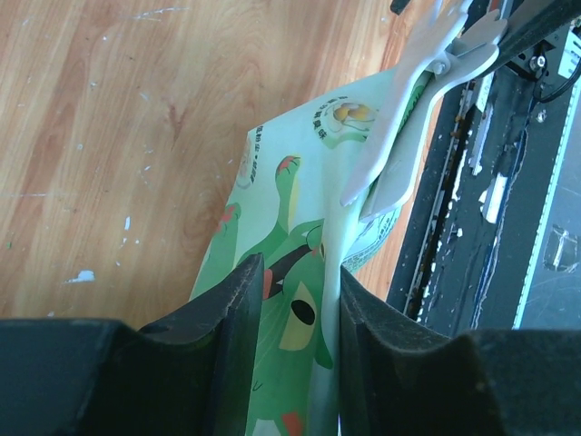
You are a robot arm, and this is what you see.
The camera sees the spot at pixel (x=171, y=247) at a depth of 24 centimetres.
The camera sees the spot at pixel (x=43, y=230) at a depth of 21 centimetres.
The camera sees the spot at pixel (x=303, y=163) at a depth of 15 centimetres.
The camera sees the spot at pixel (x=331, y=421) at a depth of 11 centimetres.
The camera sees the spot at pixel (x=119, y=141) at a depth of 22 centimetres.
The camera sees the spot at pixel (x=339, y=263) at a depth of 12 centimetres.
